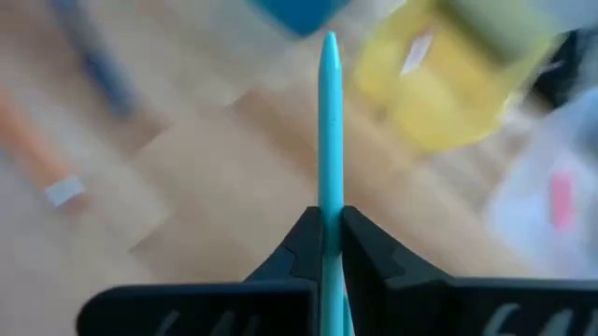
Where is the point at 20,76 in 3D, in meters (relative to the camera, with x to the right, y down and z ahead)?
(-0.206, -0.068, 0.217)

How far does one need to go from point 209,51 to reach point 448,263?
0.281 m

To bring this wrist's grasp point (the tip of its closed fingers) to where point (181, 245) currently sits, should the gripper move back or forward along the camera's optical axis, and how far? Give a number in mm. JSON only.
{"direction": "forward", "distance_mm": 104}

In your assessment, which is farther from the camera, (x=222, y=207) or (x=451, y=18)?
(x=451, y=18)

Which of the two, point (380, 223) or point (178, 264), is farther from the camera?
point (380, 223)

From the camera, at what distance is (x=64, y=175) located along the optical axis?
0.676 feet

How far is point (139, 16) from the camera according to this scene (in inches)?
10.03

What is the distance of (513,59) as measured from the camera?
1.112ft

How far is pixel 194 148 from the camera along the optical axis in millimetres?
235

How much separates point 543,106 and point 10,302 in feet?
1.701

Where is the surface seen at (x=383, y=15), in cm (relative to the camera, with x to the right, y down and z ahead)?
(8.7, -16.9, 33.0)

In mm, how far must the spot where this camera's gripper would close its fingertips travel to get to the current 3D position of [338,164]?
21

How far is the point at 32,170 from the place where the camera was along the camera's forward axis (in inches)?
7.96

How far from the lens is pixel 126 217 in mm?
208

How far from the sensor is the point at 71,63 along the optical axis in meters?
0.229

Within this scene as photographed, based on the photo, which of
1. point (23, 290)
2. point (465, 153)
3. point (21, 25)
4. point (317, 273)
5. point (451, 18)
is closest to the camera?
point (317, 273)

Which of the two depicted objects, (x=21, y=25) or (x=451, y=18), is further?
(x=451, y=18)

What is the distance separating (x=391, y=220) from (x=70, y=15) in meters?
0.312

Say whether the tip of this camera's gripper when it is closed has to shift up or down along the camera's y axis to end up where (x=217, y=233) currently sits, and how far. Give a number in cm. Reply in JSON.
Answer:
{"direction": "down", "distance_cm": 2.9}

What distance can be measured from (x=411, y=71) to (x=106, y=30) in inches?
11.18

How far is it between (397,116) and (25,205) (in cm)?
30.2

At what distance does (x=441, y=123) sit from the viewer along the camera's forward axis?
0.311 meters

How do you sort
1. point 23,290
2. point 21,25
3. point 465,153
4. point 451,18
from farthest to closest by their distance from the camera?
point 451,18 → point 465,153 → point 21,25 → point 23,290

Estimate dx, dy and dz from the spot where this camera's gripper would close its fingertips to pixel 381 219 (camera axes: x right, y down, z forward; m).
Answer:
(0.056, 0.025, 0.153)

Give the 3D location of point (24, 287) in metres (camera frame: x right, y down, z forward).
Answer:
(-0.170, 0.072, 0.183)

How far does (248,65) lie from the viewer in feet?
0.879

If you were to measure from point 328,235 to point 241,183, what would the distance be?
155 millimetres
